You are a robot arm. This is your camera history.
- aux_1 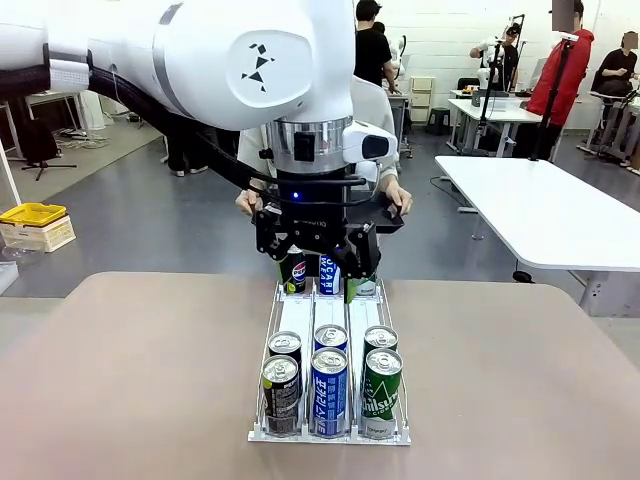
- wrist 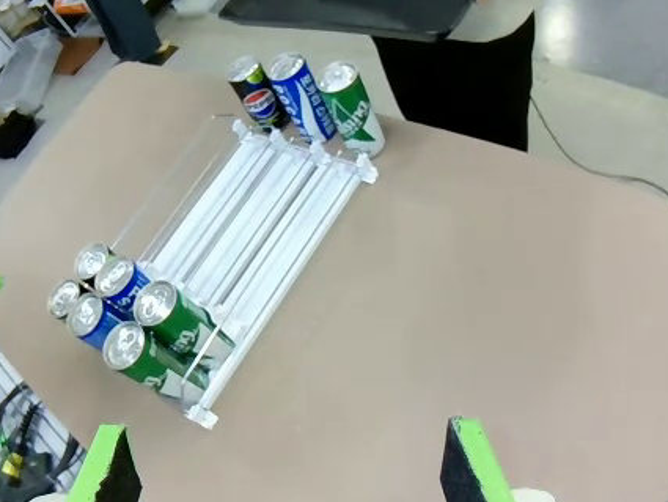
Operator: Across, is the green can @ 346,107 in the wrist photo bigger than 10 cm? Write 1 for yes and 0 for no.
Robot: 0
